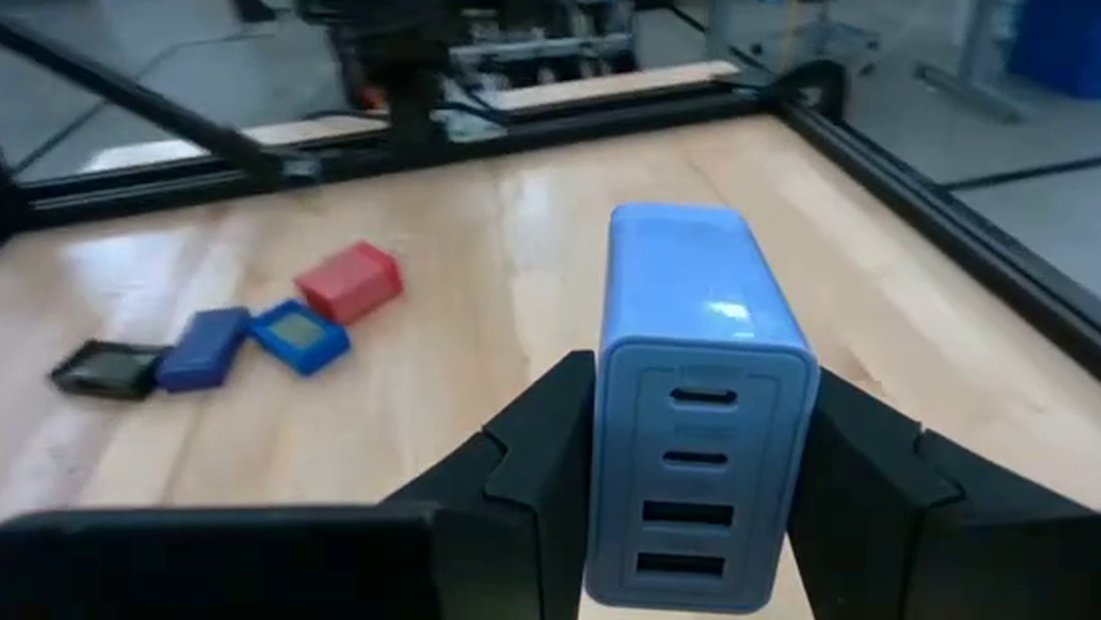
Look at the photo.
Q: With focus locked on the light blue charger block at (705, 363), does the red charger block at (352, 282) sit behind the focus or in front of the focus?
A: Behind the focus.
Q: In a horizontally flipped copy of this photo, which side would the red charger block at (352, 282) be on compared with the light blue charger block at (705, 363), left or right?
A: Right.
Q: If the light blue charger block at (705, 363) were in the middle of the frame, which direction, right or left, would the camera turn to put the red charger block at (352, 282) there instead?
A: Left.
